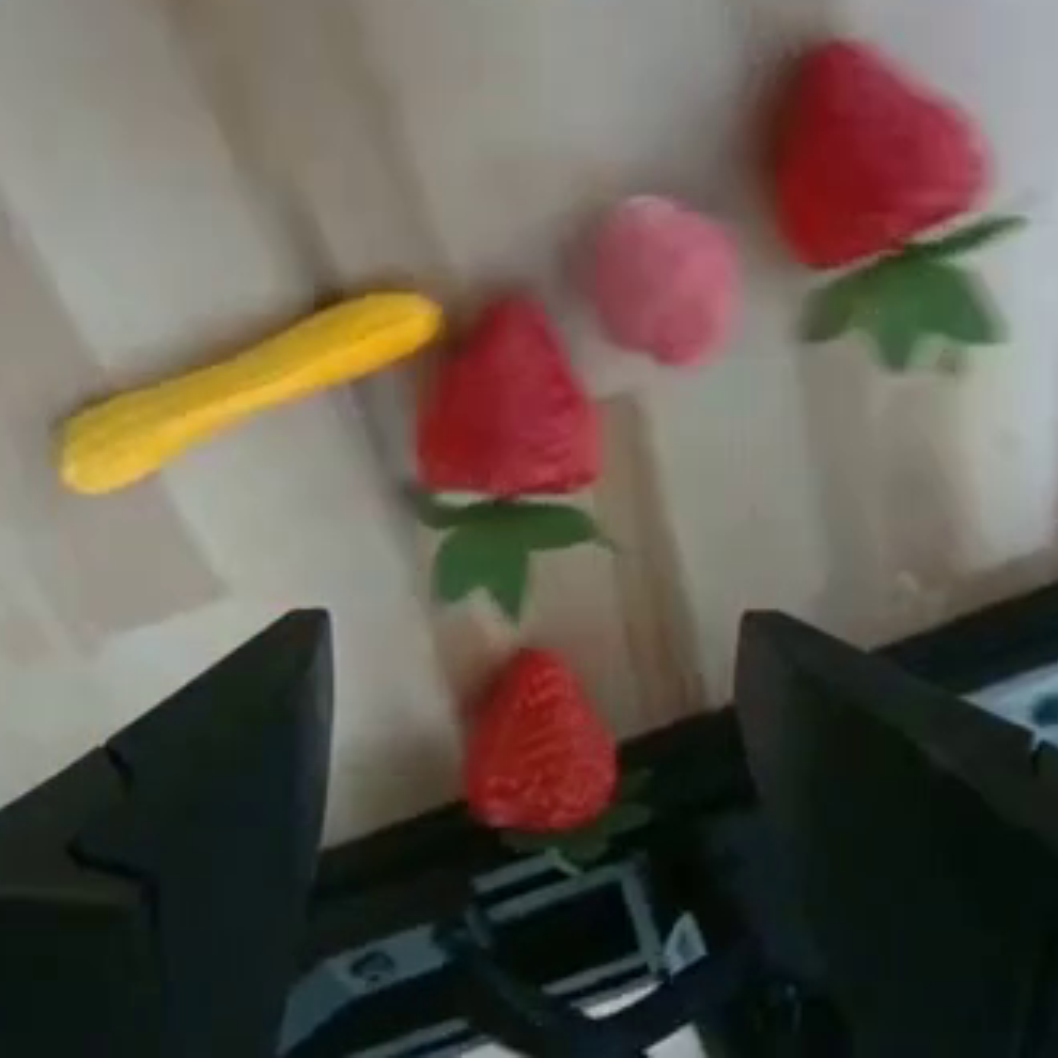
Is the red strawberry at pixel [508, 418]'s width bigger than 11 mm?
Yes

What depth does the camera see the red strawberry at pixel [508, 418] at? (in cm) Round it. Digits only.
17

